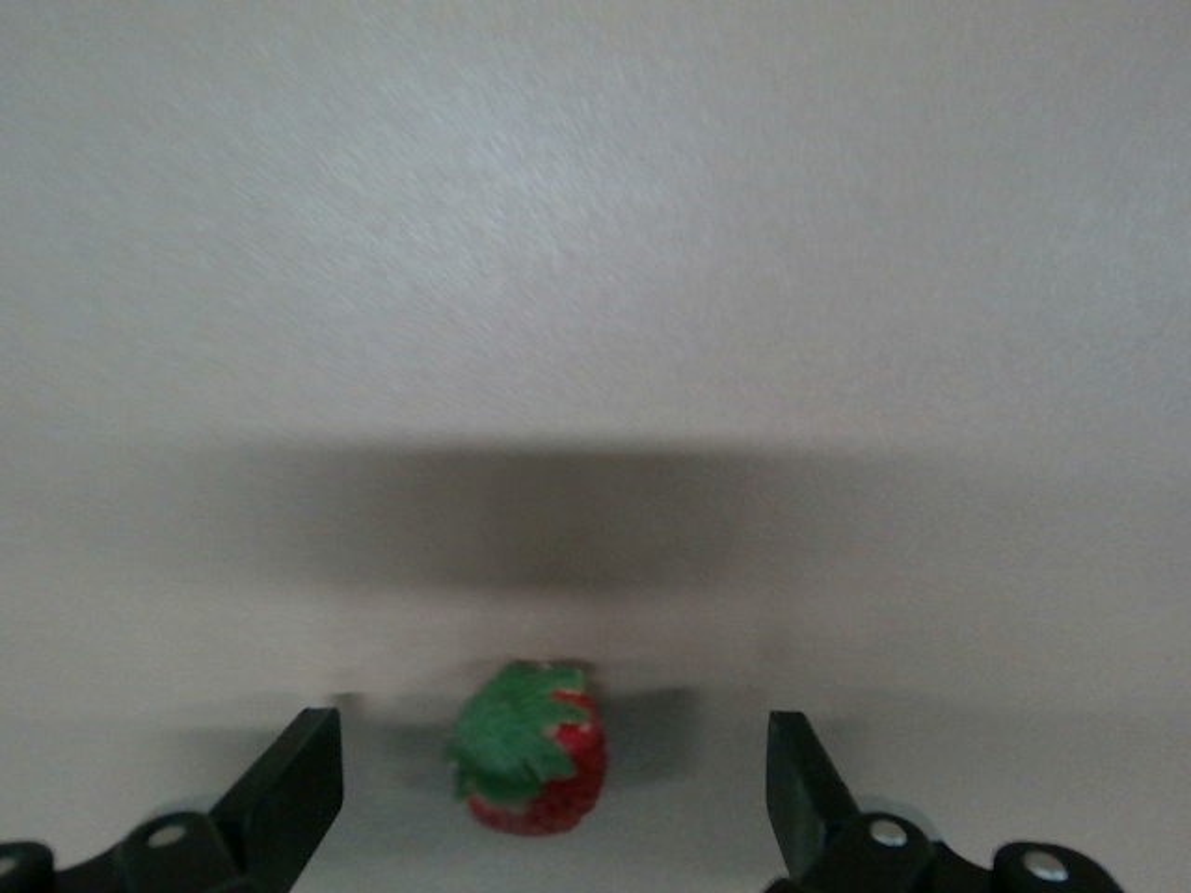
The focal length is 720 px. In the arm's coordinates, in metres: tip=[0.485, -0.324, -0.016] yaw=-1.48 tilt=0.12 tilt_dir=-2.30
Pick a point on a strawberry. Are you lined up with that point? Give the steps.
Strawberry: pixel (527, 748)
Spot straight below the gripper: (556, 727)
Error right in the picture ≈ -0.005 m
Error up in the picture ≈ 0.012 m (measured in the arm's xy plane; from this camera angle, the point appears below the landing spot)
Picture right, in the arm's axes = (cos(yaw), sin(yaw)) = (cos(-1.48), sin(-1.48)) = (0.091, -0.996)
Picture up, in the arm's axes = (-sin(yaw), cos(yaw)) = (0.996, 0.091)
Move = error right × picture right + error up × picture up = -0.005 × (0.091, -0.996) + 0.012 × (0.996, 0.091) = (0.011, 0.006) m
Goal = tip + move = (0.485, -0.324) + (0.011, 0.006) = (0.496, -0.318) m
Length of the move = √(0.011² + 0.006²) = 0.013 m
Lined up (within 0.02 m)? 0.013 < 0.02, so yes
